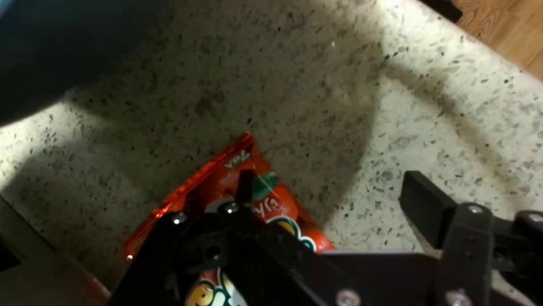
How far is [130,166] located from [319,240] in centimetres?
12.2

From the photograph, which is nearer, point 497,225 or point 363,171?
point 497,225

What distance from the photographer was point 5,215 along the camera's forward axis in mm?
169

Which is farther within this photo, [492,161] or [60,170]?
[60,170]

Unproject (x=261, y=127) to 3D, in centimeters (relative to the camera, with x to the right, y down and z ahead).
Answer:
(-0.7, -1.5, 17.8)

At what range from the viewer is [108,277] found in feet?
0.647

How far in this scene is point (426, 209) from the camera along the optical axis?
0.455ft

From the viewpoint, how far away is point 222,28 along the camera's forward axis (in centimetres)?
18.1

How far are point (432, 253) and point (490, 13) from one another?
1.061 m

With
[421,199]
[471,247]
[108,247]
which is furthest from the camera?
[108,247]

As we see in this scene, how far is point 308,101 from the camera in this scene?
174 mm

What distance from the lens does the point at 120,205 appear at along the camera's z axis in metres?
0.195

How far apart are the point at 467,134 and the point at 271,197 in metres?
0.106

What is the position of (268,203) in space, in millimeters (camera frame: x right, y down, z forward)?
(-3, 26, 163)

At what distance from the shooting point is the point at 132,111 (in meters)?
0.192

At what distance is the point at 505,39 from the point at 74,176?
115.0 cm

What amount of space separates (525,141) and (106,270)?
0.818ft

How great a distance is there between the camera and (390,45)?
6.54 inches

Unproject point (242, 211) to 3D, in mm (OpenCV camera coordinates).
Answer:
(-12, 22, 118)

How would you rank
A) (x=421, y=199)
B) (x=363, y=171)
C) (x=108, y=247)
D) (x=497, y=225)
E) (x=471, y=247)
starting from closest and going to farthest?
(x=471, y=247)
(x=497, y=225)
(x=421, y=199)
(x=363, y=171)
(x=108, y=247)

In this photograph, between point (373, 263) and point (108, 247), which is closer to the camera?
point (373, 263)

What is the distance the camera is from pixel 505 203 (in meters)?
0.158

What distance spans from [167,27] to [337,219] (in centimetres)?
15.0
